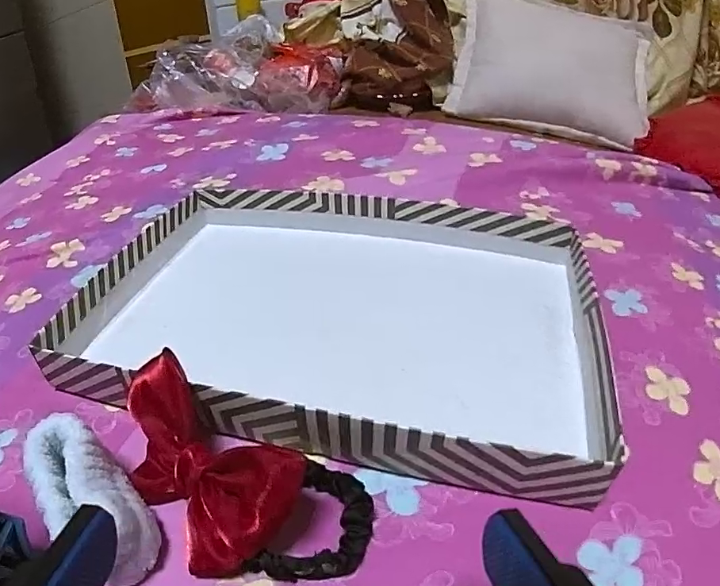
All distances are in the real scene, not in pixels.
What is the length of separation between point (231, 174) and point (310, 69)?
0.48 meters

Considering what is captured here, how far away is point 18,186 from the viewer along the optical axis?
2.057 feet

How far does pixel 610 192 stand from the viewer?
509 millimetres

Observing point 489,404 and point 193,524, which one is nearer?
point 193,524

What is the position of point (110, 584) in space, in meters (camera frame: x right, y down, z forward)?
(-0.108, 0.125, 0.164)

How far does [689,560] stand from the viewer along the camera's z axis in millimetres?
167

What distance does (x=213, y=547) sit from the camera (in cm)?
16.9

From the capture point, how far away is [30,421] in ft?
0.80

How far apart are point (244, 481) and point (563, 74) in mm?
928

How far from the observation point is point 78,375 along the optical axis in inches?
9.60

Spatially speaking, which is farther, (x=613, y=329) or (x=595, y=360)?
(x=613, y=329)

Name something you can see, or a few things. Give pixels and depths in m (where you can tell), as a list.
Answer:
- striped box [397, 441]: 0.200 m
- white fluffy scrunchie [88, 493]
- black scrunchie [231, 469]: 0.179 m

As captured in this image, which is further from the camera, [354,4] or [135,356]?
[354,4]

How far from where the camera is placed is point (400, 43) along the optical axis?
2.950 ft

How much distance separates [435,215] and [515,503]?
0.779 feet

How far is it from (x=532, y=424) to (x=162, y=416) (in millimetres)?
188

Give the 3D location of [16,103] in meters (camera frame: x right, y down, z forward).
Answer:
(-0.981, -0.624, 1.109)

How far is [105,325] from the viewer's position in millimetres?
313
